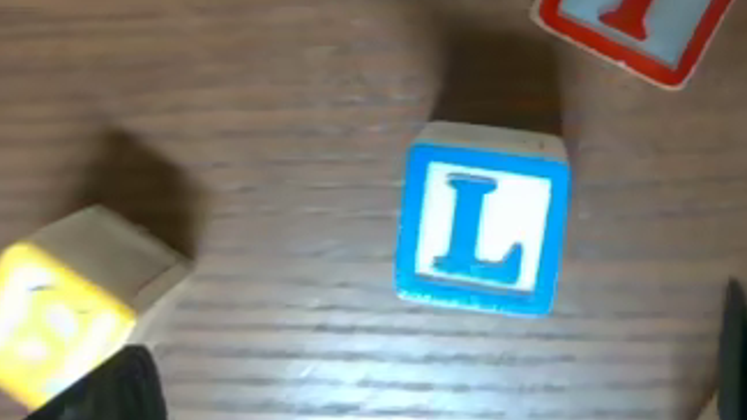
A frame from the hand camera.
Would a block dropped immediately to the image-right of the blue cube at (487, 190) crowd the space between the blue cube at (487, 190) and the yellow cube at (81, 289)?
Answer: no
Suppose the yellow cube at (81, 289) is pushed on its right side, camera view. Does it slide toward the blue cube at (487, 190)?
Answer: no
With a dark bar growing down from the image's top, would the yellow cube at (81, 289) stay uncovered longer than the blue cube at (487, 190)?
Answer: yes
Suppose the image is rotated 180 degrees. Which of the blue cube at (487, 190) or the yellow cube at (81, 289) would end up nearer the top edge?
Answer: the yellow cube
